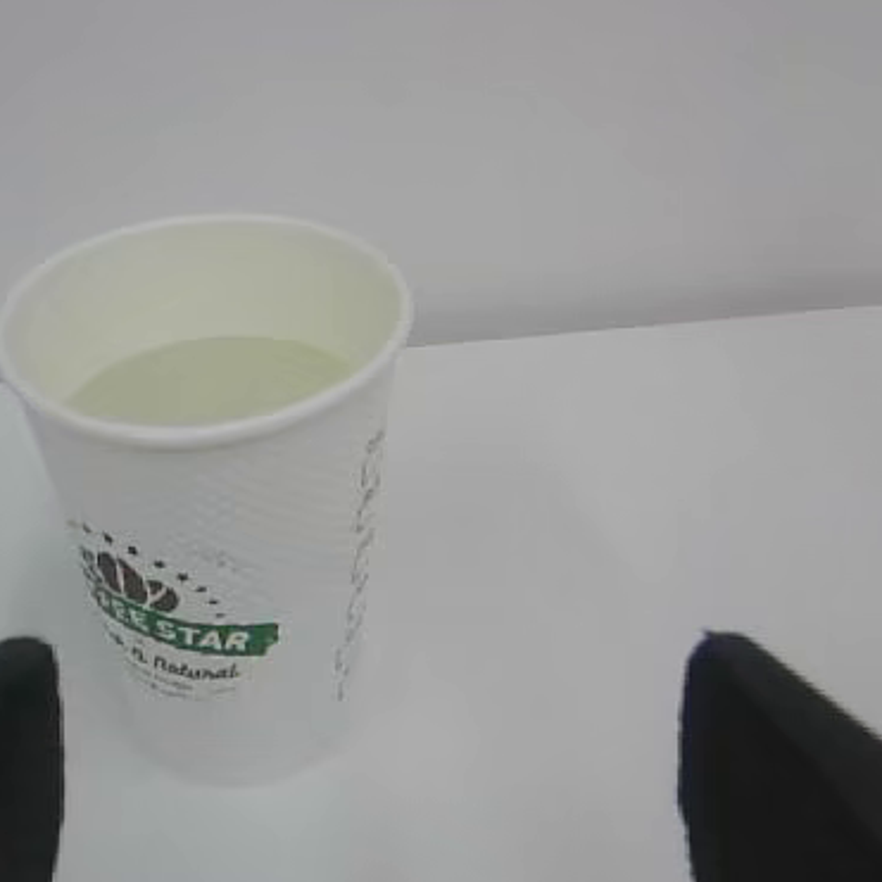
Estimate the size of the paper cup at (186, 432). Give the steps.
Actual span: about 12.8 cm
Edges: (138, 738), (220, 217)
Apparent span = sqrt((220 - 138)^2 + (738 - 217)^2) = 527 px
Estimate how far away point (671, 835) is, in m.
0.265
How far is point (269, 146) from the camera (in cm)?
39.4
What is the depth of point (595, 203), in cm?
43.0
